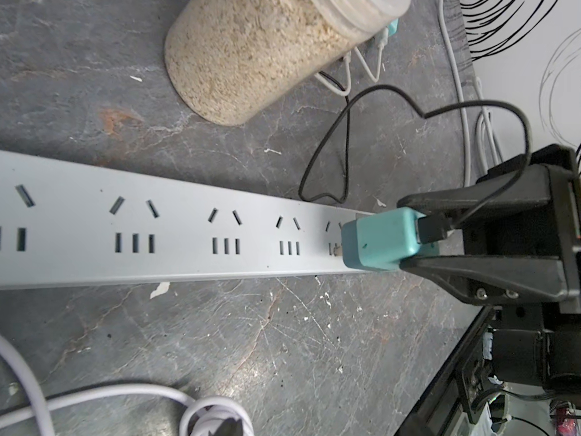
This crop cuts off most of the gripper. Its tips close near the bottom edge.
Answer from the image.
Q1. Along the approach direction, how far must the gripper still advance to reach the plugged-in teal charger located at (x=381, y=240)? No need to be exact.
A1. Approximately 11 centimetres.

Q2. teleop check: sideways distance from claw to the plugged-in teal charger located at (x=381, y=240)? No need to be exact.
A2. Just about 4 centimetres right.

